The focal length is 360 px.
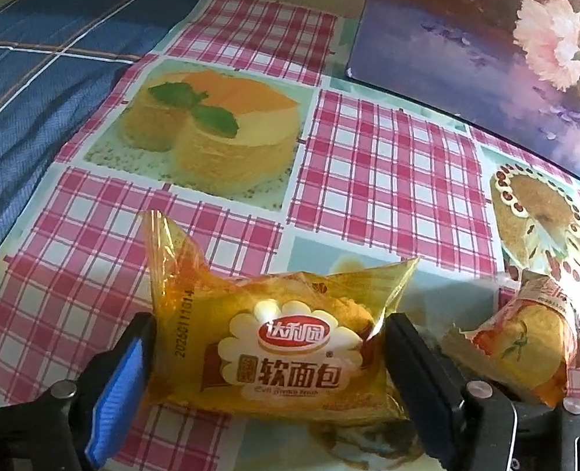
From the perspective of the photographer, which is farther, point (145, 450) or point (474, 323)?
point (474, 323)

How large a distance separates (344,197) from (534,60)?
7.81 inches

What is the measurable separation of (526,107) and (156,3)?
351 mm

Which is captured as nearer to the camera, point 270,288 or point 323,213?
point 270,288

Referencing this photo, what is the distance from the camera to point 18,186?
15.8 centimetres

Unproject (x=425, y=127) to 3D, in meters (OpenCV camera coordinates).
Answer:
(0.098, -0.077, 0.237)

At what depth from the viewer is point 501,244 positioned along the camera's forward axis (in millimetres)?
193

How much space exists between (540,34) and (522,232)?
0.154 meters

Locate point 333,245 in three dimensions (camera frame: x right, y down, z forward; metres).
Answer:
(0.021, 0.005, 0.172)

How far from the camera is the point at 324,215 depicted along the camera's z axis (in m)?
0.181

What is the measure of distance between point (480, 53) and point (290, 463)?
11.04 inches

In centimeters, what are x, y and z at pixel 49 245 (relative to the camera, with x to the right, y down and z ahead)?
(-11.6, 0.6, 14.6)

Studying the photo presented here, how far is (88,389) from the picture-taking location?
69 mm

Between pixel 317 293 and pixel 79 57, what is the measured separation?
0.262 meters

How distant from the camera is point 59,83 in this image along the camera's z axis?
20.5 centimetres

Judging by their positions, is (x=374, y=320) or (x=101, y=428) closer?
(x=101, y=428)

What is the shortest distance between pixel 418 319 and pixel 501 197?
12.1 centimetres

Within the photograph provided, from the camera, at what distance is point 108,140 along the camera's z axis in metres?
0.184

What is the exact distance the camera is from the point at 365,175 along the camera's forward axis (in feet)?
0.665

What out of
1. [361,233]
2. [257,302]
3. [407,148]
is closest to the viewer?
[257,302]

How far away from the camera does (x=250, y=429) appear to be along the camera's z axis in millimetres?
124

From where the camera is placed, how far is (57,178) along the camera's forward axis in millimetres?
165

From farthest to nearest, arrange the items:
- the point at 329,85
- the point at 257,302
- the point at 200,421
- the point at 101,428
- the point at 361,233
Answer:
1. the point at 329,85
2. the point at 361,233
3. the point at 200,421
4. the point at 257,302
5. the point at 101,428
